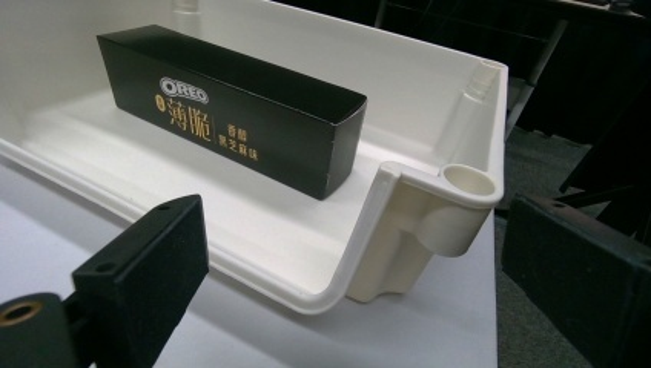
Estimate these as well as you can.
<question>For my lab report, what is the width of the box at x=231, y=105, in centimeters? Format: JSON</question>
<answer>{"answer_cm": 6.9}</answer>
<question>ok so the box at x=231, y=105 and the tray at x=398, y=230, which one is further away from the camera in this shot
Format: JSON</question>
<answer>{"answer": "box"}</answer>
